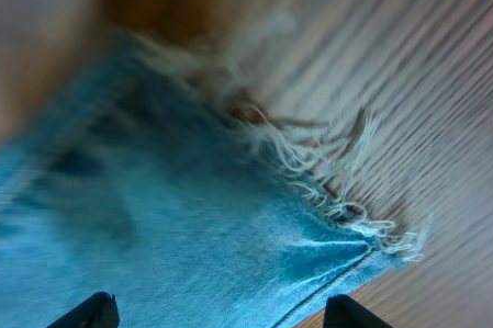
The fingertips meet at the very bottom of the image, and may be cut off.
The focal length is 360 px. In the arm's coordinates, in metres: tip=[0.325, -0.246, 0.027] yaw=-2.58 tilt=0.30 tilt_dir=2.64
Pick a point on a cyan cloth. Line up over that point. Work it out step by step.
Cyan cloth: at (126, 205)
Where the gripper would land: (205, 226)
Offset right in the image ~ -0.024 m
Offset up in the image ~ 0.012 m
Image right, in the arm's axes = (cos(yaw), sin(yaw)) = (cos(-2.58), sin(-2.58)) = (-0.846, -0.533)
Image up, in the arm's axes = (-sin(yaw), cos(yaw)) = (0.533, -0.846)
Move = offset right * image right + offset up * image up = -0.024 * (-0.846, -0.533) + 0.012 * (0.533, -0.846) = (0.027, 0.003) m
New position = tip + move = (0.325, -0.246) + (0.027, 0.003) = (0.352, -0.243) m
Distance to move = sqrt(0.027**2 + 0.003**2) = 0.027 m
Lined up already (within 0.02 m)? 0.027 >= 0.02, so no
